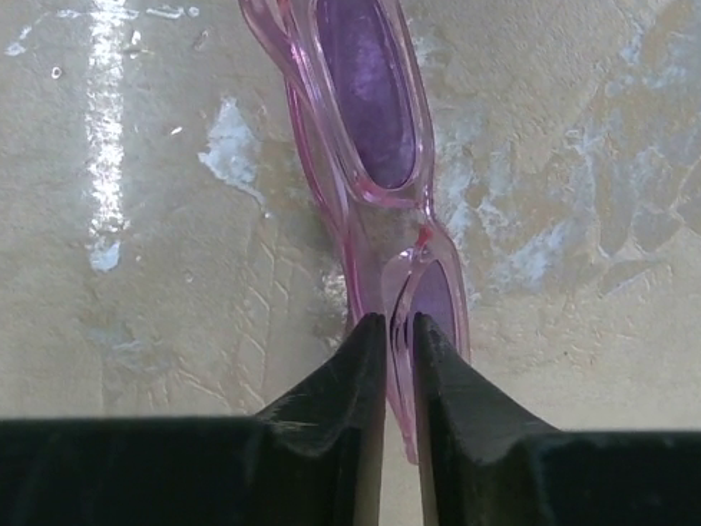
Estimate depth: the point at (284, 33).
I'd say 142 millimetres.
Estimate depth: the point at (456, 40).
I'd say 153 millimetres.
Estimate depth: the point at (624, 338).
I'd say 202 millimetres.
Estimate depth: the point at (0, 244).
I'd say 162 millimetres.
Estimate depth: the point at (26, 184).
I'd say 156 millimetres.
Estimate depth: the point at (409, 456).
I'd say 210 millimetres.
